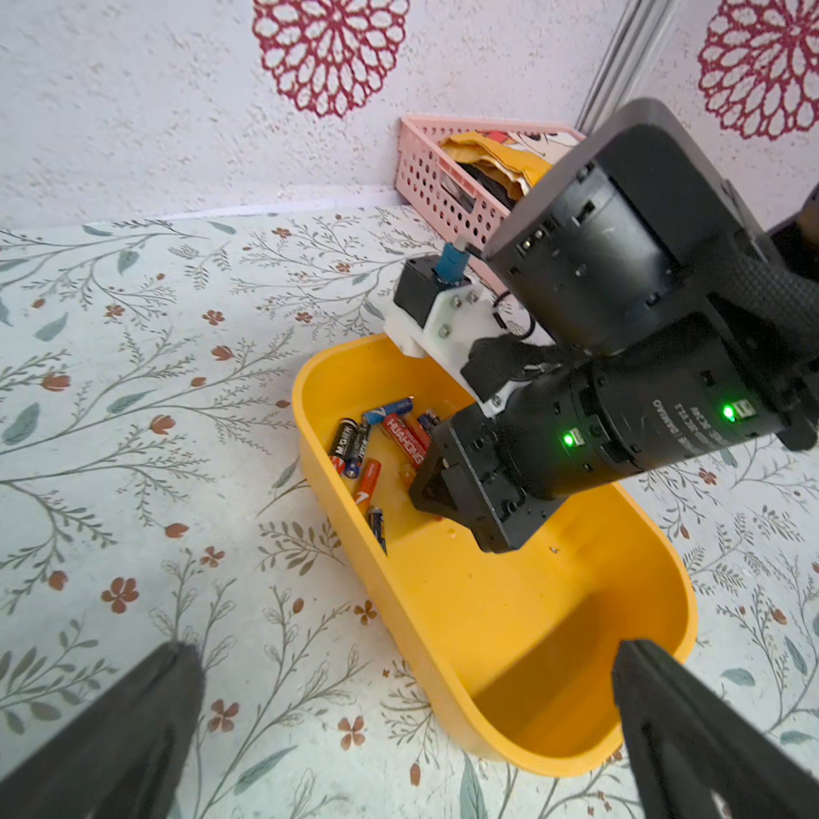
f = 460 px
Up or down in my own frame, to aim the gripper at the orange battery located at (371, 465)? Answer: Move the gripper down.
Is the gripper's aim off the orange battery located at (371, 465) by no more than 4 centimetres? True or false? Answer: False.
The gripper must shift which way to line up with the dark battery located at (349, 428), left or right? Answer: Going by the photo, left.
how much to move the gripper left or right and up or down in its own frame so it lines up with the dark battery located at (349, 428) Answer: You'd move 4.9 centimetres left and 6.9 centimetres down.
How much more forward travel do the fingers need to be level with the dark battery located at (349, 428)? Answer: 21.5 centimetres.
